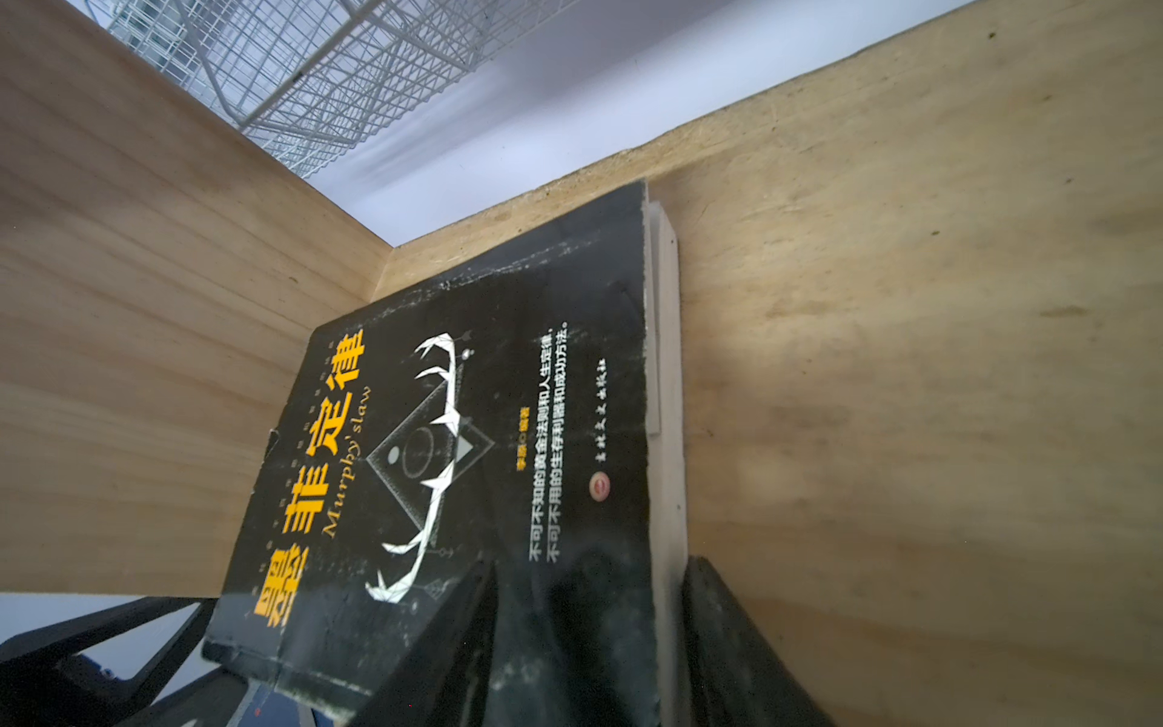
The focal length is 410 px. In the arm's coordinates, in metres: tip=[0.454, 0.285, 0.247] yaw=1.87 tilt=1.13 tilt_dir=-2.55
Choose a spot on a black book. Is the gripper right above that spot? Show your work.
Black book: at (478, 432)
Spot straight below the gripper: (583, 583)
Error right in the picture: about -0.034 m
Error up in the picture: about 0.041 m
Picture right, in the arm's axes = (cos(yaw), sin(yaw)) = (cos(1.87), sin(1.87)) = (-0.295, 0.956)
Picture up, in the arm's axes = (-sin(yaw), cos(yaw)) = (-0.956, -0.295)
Move = error right * picture right + error up * picture up = -0.034 * (-0.295, 0.956) + 0.041 * (-0.956, -0.295) = (-0.029, -0.045) m
Target = tip + move = (0.454, 0.285) + (-0.029, -0.045) = (0.425, 0.240) m
Length of the move = sqrt((-0.029)^2 + (-0.045)^2) = 0.054 m
Lined up (within 0.02 m)? 0.054 >= 0.02, so no
